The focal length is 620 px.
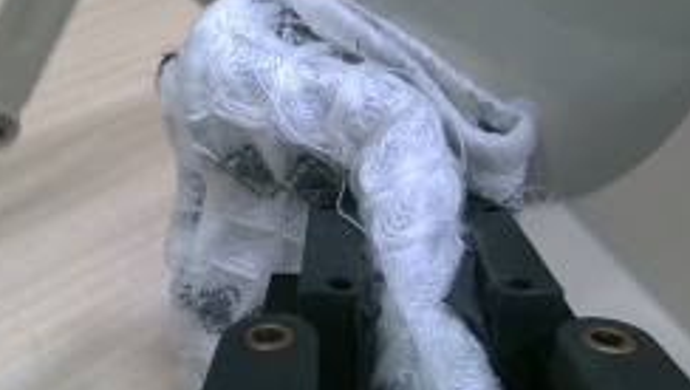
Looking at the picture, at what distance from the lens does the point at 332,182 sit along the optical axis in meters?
0.090

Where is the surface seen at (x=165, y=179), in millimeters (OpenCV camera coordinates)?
(-60, -5, 206)

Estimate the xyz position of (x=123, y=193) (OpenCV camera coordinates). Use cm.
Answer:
(-7.2, 0.0, 20.1)

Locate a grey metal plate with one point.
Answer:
(603, 32)

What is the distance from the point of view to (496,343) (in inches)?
2.59

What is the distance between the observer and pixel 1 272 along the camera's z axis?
177mm

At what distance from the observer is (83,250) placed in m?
0.185

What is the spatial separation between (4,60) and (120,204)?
77mm

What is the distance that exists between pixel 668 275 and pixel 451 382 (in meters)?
0.162

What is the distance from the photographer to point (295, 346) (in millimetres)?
62

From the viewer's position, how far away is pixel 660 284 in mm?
198

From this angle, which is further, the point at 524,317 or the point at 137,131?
the point at 137,131

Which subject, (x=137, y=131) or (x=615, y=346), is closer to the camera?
(x=615, y=346)

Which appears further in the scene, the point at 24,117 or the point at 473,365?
the point at 24,117

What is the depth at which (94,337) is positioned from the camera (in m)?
0.168

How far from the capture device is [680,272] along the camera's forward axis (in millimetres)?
192

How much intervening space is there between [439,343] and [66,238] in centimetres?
15.4

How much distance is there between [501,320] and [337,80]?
4.2 cm
